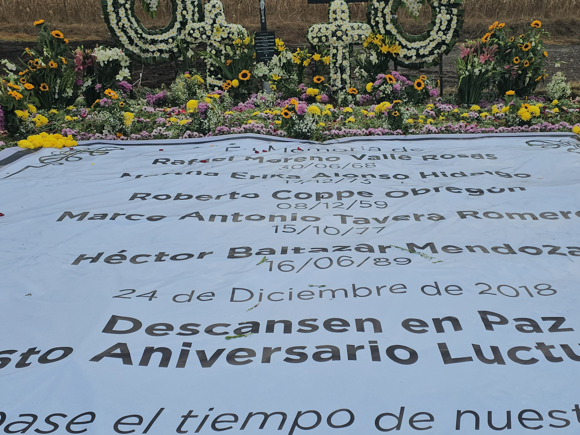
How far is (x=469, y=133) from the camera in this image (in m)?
4.53

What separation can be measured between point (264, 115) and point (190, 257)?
3.51 meters

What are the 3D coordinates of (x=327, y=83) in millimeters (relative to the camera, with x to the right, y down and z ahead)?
(504, -1807, 6808)

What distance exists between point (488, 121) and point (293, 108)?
2172mm

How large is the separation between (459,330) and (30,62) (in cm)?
576

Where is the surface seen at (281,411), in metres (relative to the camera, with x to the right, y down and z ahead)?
(-0.03, 0.62, 1.60)

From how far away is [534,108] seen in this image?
513cm

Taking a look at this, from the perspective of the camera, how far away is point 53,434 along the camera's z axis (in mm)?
1533

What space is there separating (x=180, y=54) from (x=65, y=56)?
1.44m

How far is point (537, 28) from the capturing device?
6075 mm

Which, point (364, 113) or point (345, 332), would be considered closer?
point (345, 332)

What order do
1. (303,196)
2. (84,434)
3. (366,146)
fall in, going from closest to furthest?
1. (84,434)
2. (303,196)
3. (366,146)

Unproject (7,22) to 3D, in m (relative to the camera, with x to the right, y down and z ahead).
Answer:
(-8.74, -6.05, 15.50)

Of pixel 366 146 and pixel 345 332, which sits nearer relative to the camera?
pixel 345 332

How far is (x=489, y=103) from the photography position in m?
6.22

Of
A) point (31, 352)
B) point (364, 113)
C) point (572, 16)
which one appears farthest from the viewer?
point (572, 16)

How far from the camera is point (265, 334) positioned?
194 cm

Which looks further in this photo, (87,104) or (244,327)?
(87,104)

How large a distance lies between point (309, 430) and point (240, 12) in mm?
14909

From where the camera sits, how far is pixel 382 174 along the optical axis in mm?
3546

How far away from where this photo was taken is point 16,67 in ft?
19.6

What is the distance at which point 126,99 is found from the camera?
6.58m

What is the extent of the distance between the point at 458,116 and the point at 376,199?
301 cm
